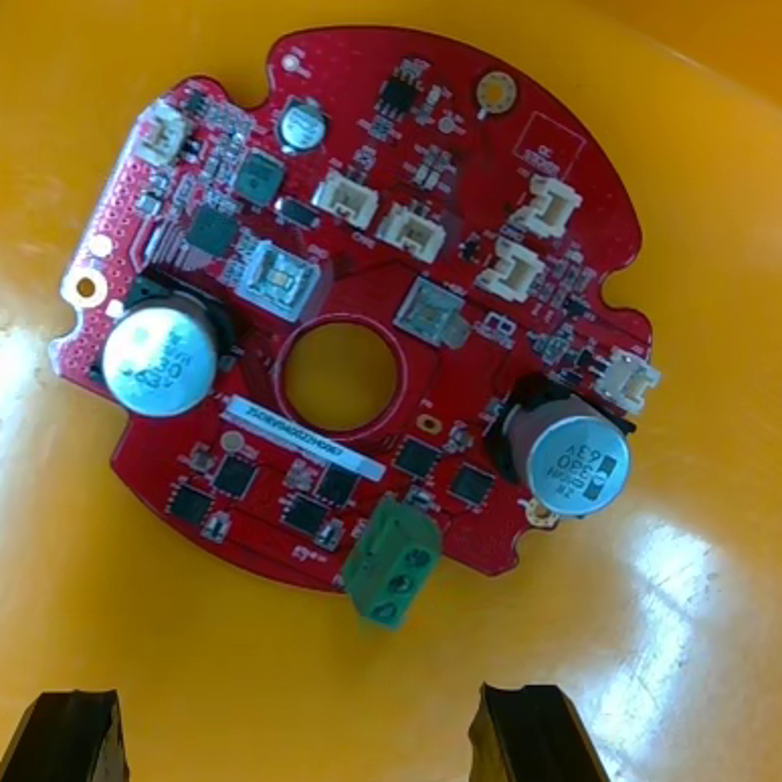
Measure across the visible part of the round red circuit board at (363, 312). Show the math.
Actual size ≈ 9.1 cm
Opposite edges: (245, 568), (484, 53)
Size in pixels = √((484 - 245)² + (568 - 53)²) = 568 px
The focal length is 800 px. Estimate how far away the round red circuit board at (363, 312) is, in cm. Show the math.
Distance from the camera = focal length × actual size / size in pixels = 800 × 9.1 / 568 = 12.8 cm
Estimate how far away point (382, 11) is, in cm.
13.1
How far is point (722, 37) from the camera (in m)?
0.130
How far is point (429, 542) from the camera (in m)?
0.123
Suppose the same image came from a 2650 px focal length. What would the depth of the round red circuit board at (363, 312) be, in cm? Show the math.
Distance from the camera = focal length × actual size / size in pixels = 2650 × 9.1 / 568 = 42.5 cm
